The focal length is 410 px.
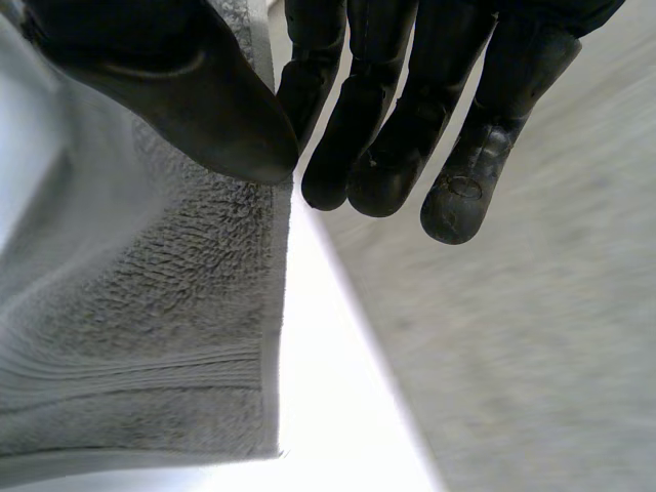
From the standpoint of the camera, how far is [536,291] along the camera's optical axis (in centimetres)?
64.8

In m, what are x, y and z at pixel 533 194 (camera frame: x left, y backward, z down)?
(-0.343, -0.660, -0.080)

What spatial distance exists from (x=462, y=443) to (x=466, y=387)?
0.312 ft

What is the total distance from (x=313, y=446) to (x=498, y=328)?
35.7 cm

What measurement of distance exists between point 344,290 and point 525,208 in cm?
35.9

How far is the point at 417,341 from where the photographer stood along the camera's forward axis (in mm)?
735

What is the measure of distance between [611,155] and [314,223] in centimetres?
52.9

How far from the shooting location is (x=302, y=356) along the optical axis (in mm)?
618

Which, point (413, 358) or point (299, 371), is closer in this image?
point (299, 371)

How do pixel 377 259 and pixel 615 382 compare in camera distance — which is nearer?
pixel 615 382

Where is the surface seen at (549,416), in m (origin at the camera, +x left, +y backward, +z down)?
(-0.354, -0.628, 0.273)

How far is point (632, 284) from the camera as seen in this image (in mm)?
589

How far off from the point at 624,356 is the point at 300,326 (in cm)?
48.5

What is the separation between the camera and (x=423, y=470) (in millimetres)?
715

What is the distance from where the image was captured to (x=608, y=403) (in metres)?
0.593

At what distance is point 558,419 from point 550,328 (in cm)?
14.0

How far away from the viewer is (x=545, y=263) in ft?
2.115

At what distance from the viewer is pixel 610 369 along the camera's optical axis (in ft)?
1.951

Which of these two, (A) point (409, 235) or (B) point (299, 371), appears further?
(A) point (409, 235)

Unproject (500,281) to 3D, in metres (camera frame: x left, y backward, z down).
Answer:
(-0.295, -0.674, 0.065)

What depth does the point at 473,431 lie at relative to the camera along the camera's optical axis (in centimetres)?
68.0
